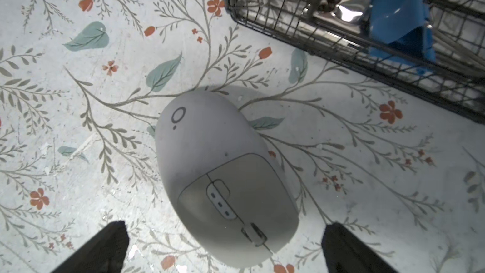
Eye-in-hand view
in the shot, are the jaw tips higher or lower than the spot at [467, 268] Higher.
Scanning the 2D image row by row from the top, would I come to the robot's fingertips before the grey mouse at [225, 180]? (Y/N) N.
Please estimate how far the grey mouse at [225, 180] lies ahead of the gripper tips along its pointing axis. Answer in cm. 1.9 cm.
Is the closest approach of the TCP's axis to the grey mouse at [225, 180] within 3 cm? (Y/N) Y.
